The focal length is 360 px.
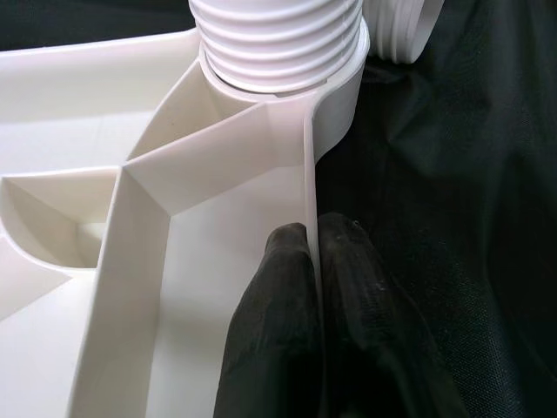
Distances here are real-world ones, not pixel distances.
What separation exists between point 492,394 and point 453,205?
5.9cm

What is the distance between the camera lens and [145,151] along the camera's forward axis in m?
0.132

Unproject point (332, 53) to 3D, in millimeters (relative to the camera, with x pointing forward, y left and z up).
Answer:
(98, -14, 43)

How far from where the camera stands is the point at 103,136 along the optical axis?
17.4cm

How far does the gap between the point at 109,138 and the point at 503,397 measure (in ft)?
0.606

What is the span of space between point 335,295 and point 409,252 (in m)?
0.063

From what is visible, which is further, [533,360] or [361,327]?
[533,360]

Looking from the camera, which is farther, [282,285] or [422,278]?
[422,278]

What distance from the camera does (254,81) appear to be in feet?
0.361

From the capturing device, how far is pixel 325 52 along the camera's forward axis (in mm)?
97

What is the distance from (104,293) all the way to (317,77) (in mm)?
88

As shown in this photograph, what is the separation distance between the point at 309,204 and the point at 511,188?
0.271 ft

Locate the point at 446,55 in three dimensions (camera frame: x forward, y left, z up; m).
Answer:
(0.156, -0.073, 0.068)

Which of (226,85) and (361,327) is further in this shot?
(226,85)

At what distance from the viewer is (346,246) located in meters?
0.073

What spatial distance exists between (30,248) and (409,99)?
0.517ft

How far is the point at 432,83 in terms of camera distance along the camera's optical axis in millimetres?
151

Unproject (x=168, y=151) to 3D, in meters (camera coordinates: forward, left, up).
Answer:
(0.118, 0.038, 0.019)

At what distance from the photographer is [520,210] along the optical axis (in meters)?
0.120

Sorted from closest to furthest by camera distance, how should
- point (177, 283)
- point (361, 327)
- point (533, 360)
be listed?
point (361, 327) → point (533, 360) → point (177, 283)

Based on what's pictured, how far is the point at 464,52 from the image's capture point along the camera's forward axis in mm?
154

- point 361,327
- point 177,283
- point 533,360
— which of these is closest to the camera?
point 361,327

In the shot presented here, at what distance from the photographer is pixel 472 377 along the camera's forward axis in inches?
3.91
